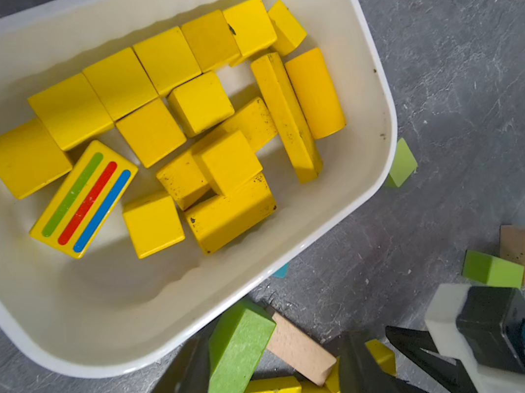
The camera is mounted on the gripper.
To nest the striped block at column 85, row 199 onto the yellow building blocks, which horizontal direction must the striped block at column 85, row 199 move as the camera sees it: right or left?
right

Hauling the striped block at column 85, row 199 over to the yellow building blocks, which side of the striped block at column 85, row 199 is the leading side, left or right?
right

